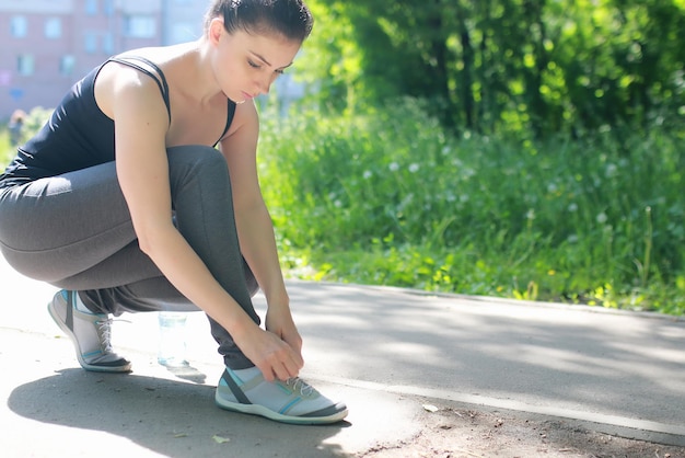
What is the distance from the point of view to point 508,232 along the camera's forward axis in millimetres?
5562

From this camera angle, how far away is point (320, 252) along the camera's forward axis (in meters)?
5.37

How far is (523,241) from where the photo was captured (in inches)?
206

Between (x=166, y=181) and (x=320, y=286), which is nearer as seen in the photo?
(x=166, y=181)

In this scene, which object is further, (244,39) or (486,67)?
(486,67)

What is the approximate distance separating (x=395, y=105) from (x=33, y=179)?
21.7 ft

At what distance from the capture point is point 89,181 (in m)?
2.38

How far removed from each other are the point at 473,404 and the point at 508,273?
2284mm

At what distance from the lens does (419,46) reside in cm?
938

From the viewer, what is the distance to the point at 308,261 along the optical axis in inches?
205

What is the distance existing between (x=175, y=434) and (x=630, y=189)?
422 centimetres

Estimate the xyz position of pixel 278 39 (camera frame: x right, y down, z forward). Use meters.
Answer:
(-0.16, -0.48, 2.29)

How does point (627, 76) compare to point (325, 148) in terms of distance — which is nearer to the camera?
point (325, 148)

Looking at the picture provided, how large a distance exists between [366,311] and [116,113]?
6.07 feet

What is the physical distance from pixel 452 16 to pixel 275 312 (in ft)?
23.2

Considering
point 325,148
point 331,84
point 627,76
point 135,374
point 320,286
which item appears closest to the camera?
point 135,374

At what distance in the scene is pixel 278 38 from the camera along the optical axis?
2295 millimetres

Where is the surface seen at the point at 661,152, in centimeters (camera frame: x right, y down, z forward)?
(230, -55, 655)

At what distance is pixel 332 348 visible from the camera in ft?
10.6

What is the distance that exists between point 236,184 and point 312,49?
27.6 ft

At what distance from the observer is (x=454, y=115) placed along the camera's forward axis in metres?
9.35

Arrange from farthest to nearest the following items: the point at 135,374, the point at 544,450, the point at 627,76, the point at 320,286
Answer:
the point at 627,76 > the point at 320,286 > the point at 135,374 > the point at 544,450

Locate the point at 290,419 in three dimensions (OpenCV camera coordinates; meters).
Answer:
(-0.13, 0.49, 2.33)
